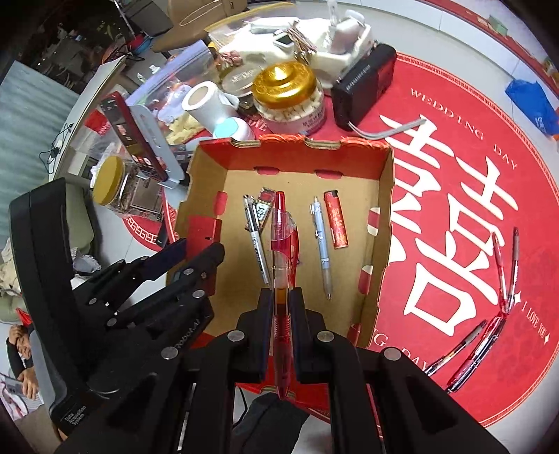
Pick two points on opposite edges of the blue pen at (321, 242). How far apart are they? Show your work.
Real size ~ 13.3 cm
Opposite edges: (314, 198), (331, 298)
Size in the image = sqrt((331 - 314)**2 + (298 - 198)**2) = 101 px
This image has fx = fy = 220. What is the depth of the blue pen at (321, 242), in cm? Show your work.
Depth = focal length * real size / size in the image = 220 * 13.3 / 101 = 29.0 cm
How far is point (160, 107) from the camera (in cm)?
29.6
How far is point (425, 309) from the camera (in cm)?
23.0
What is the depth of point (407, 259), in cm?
24.7
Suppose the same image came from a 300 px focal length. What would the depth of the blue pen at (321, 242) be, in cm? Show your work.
Depth = focal length * real size / size in the image = 300 * 13.3 / 101 = 39.5 cm
